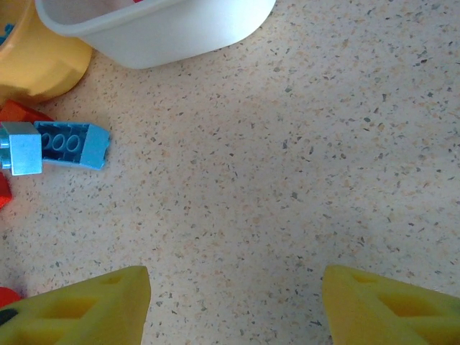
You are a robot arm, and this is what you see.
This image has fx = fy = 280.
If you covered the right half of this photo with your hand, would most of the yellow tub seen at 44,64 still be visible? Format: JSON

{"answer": "yes"}

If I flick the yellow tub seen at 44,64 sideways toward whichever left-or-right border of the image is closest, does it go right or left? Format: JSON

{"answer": "left"}

